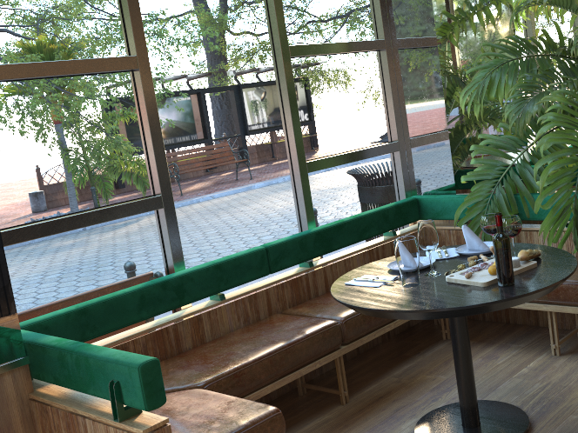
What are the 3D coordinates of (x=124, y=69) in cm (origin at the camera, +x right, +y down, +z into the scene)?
(-79, -71, 384)

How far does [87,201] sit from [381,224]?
192 centimetres

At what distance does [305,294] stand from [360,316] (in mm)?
506

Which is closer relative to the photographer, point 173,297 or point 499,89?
point 173,297

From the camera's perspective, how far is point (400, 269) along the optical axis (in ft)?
10.7

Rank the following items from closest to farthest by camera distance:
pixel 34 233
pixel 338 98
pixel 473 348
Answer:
pixel 34 233 < pixel 473 348 < pixel 338 98

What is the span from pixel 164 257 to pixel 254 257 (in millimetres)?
469

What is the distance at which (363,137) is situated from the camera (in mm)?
5109

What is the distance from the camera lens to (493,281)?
10.2 ft

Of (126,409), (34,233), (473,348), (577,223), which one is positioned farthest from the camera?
(473,348)

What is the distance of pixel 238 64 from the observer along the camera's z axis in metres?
4.39

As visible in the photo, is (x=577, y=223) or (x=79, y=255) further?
(x=577, y=223)

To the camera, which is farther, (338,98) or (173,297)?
(338,98)

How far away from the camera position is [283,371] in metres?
3.70

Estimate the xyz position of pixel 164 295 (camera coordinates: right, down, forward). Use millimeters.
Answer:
(-593, 377, 3827)

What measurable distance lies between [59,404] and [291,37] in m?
2.59

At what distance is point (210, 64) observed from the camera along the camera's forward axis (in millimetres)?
4255

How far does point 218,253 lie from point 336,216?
0.95 metres

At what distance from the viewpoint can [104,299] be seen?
362 cm

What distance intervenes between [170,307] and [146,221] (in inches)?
18.2

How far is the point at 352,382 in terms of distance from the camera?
437 cm

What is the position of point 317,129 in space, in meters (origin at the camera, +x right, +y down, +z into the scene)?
(0.18, -0.55, 4.82)

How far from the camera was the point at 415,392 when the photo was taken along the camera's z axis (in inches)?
160
